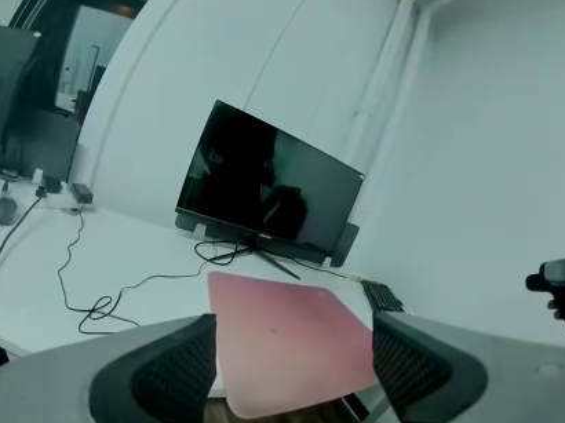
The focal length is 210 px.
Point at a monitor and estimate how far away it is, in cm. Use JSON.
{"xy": [259, 181], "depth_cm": 67.4}
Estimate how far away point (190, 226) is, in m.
0.702
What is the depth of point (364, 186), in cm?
110.4
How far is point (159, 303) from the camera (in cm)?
34.3
